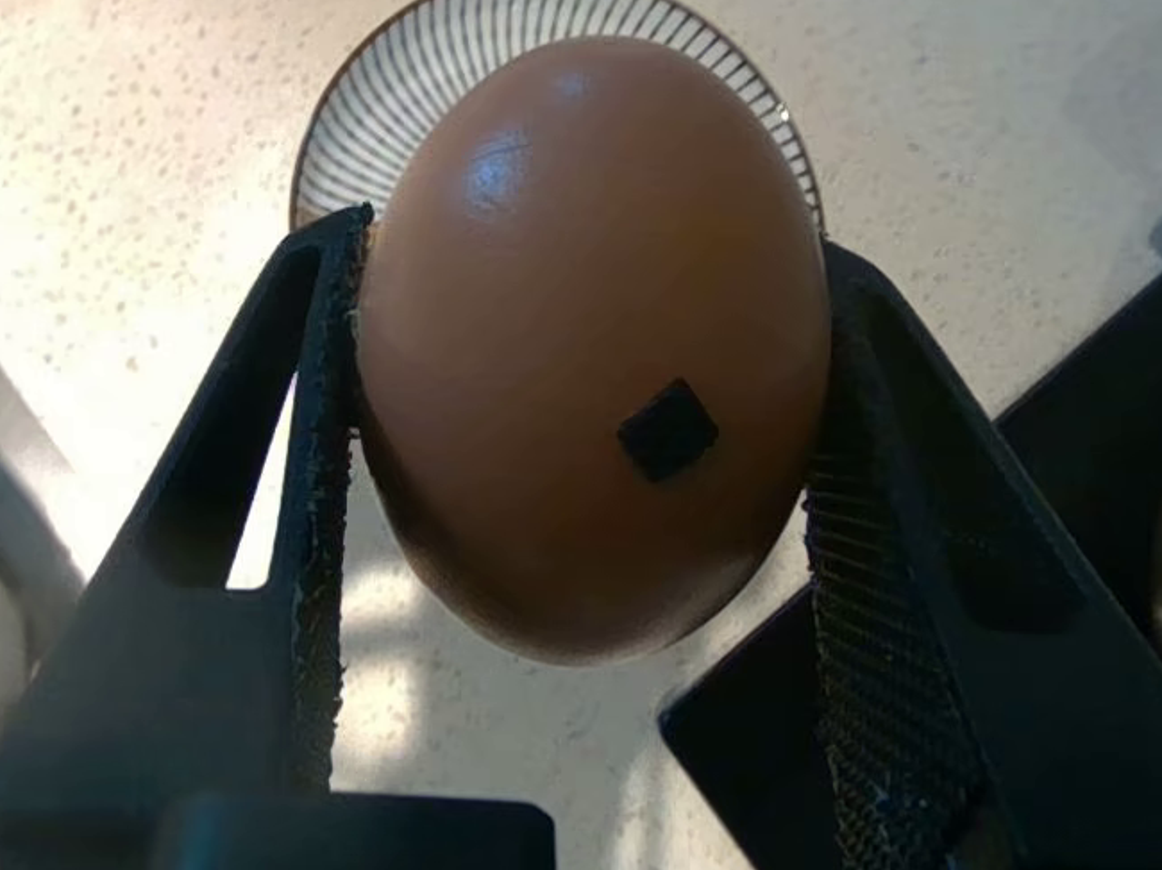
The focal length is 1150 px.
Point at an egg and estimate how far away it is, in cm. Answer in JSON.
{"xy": [592, 343], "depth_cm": 9.7}
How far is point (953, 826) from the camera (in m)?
0.07
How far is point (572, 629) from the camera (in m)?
0.11
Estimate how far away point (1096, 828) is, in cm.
6.8
